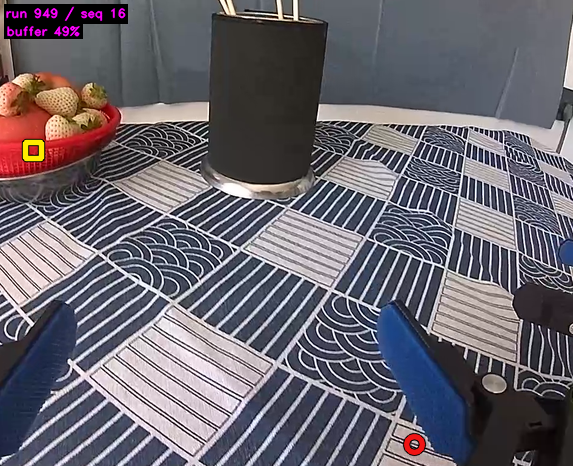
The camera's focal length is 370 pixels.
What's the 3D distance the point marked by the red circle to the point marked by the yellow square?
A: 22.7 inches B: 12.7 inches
B
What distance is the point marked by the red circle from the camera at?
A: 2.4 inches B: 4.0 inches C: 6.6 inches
C
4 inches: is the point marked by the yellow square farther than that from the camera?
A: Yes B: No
A
